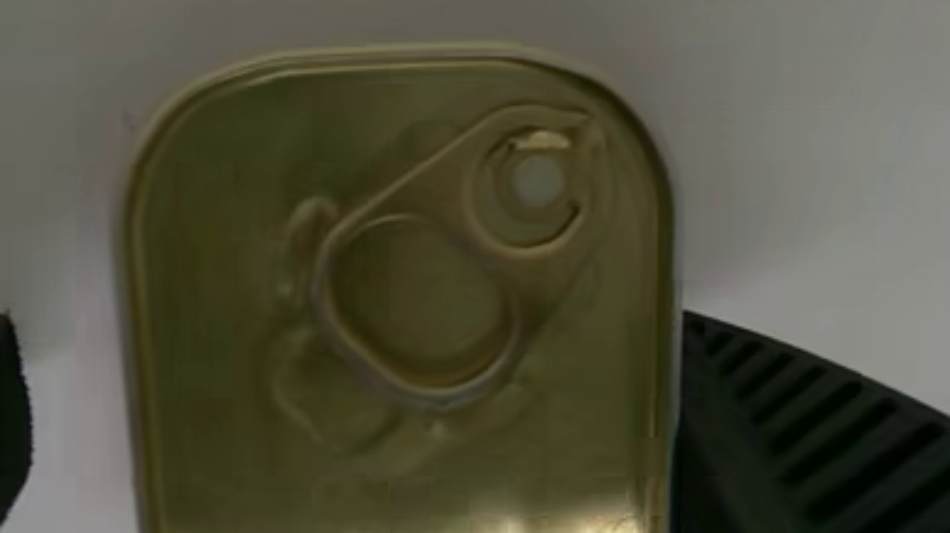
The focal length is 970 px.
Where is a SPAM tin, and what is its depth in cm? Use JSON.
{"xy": [401, 477], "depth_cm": 10.3}
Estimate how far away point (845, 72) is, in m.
0.144
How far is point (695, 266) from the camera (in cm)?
14.9
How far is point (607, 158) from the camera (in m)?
0.097
